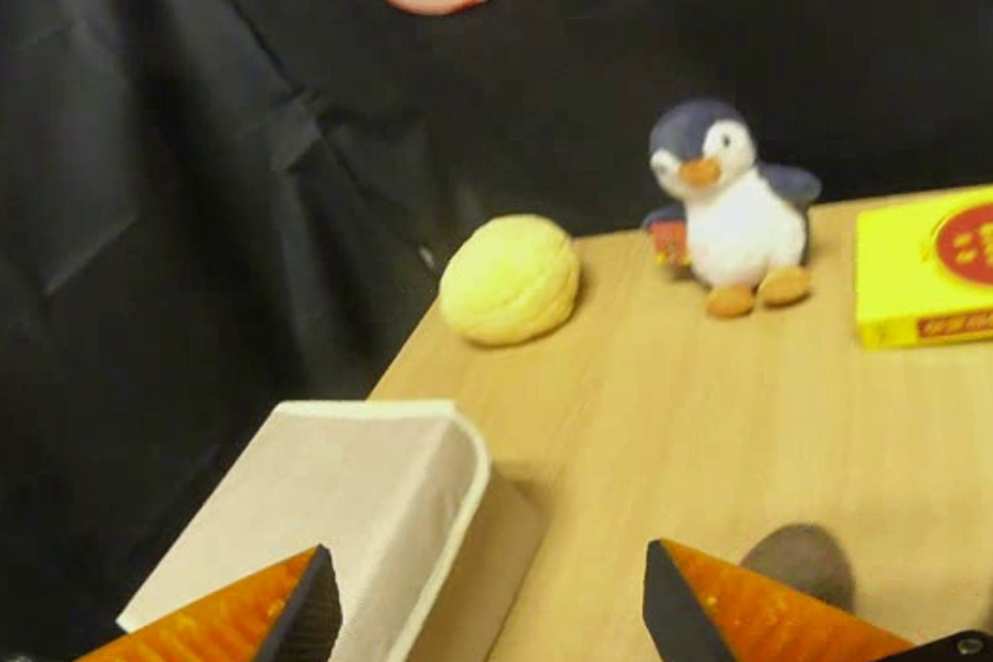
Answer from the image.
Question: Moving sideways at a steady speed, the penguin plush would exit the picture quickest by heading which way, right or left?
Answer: right

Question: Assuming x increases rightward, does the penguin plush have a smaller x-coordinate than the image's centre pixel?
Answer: no

